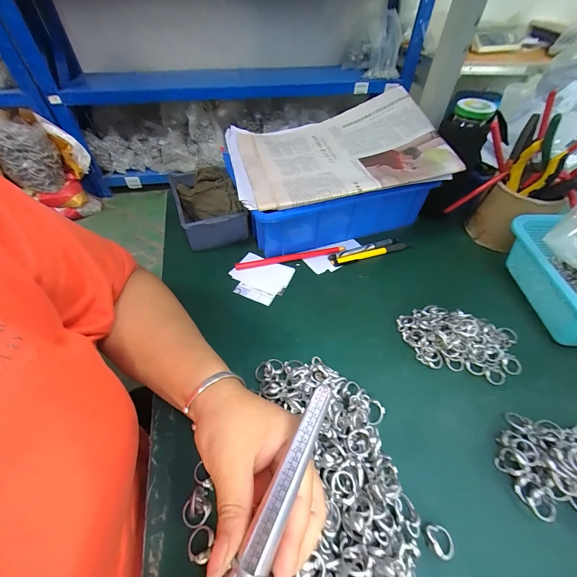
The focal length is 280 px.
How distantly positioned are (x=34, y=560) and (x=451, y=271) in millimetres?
488

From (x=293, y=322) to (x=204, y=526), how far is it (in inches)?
8.12

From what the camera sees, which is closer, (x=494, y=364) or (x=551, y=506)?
(x=551, y=506)

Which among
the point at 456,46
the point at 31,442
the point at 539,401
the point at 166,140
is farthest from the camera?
the point at 166,140

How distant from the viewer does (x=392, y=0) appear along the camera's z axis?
1111mm

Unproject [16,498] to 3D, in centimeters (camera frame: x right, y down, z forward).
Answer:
(-13.9, 10.7, 14.3)

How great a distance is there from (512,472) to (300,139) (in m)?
0.503

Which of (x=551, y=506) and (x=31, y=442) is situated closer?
(x=31, y=442)

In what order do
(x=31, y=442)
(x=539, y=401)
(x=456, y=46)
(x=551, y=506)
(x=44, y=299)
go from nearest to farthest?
(x=31, y=442) → (x=44, y=299) → (x=551, y=506) → (x=539, y=401) → (x=456, y=46)

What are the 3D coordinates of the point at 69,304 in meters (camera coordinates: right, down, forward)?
(-0.168, 0.013, 0.216)

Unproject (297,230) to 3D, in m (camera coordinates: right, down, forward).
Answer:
(0.013, -0.083, 0.401)

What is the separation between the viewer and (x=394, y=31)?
3.920 feet

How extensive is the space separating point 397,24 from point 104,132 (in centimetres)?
218.5

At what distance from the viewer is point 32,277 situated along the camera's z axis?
180mm

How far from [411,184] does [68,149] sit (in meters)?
2.418

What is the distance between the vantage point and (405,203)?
1.382 feet

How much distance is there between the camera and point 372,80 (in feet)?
4.770

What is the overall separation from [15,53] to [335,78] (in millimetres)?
1891

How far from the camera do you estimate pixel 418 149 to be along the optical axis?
392mm

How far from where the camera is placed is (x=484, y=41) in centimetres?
122.0

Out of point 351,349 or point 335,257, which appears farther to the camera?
point 335,257

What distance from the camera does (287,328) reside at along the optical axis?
1.122 feet

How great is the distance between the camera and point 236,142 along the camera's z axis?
47.9 cm
